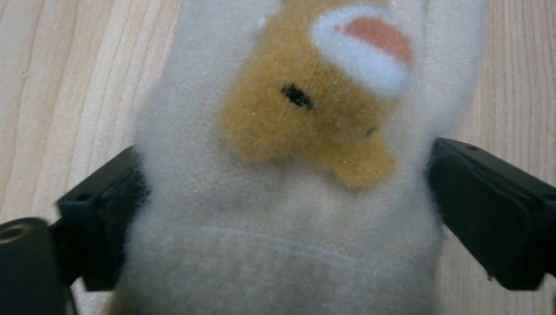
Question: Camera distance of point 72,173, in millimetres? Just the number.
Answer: 99

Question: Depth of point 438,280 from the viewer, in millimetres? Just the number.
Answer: 91

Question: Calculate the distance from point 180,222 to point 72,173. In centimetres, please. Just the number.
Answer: 6

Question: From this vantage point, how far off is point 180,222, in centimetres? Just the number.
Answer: 6

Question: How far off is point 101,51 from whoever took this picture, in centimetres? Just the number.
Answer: 11

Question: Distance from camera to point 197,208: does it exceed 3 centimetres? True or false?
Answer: true

